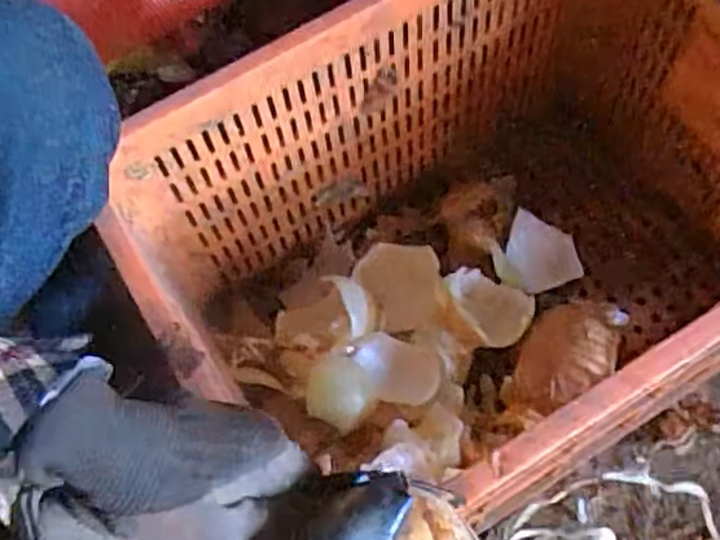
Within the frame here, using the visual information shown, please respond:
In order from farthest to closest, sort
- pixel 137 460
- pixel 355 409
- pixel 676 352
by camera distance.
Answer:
pixel 355 409 > pixel 676 352 > pixel 137 460

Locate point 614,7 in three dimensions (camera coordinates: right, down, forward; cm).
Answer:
(21.7, -22.4, 66.3)

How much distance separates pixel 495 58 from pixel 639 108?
0.501 feet

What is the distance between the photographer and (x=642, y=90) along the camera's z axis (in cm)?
71.1

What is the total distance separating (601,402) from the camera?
43.2 cm

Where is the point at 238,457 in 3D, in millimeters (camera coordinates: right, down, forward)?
(-52, 81, 327)

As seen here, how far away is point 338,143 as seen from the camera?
66.7 centimetres

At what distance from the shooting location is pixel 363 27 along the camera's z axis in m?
0.558

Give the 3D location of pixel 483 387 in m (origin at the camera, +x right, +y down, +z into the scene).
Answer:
(0.114, 0.110, 0.712)

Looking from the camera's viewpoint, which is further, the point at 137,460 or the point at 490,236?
the point at 490,236

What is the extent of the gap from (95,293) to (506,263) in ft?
1.162

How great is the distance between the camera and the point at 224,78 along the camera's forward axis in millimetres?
531

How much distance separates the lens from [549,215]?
31.01 inches

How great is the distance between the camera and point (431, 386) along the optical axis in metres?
0.653

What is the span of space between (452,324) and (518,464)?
27.5cm

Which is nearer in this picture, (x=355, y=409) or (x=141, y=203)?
(x=141, y=203)

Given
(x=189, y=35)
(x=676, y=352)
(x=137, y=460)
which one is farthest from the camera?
(x=189, y=35)

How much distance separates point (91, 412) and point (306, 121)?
0.360 metres

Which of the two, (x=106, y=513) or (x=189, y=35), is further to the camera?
(x=189, y=35)

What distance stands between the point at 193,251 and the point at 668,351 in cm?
40.7

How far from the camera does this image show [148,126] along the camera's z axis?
53.3 cm

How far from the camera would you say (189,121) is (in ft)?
1.785

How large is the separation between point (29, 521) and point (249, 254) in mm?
305
